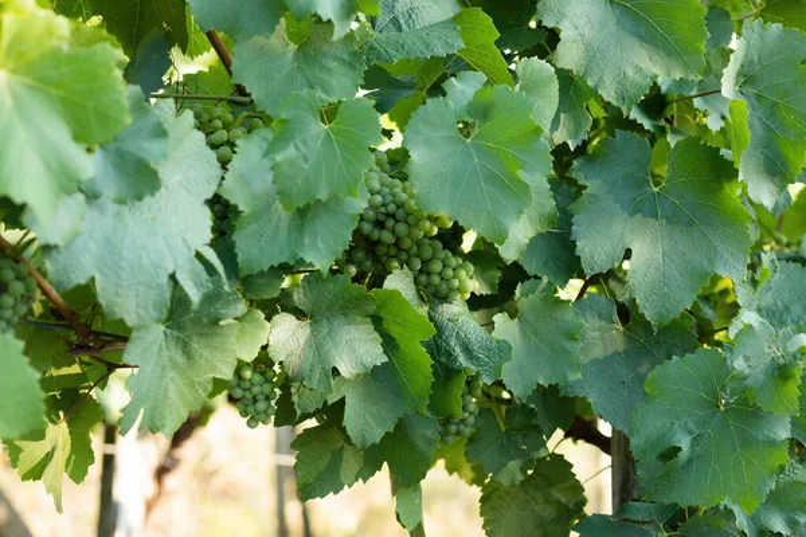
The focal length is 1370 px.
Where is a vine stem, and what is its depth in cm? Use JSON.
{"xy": [202, 97], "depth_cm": 108.7}
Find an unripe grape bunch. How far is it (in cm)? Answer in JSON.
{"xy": [405, 239], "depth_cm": 109.4}
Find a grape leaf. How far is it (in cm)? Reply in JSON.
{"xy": [147, 232], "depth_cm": 95.2}
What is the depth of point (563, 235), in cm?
121.9
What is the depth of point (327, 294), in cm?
107.5
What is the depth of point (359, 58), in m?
1.059
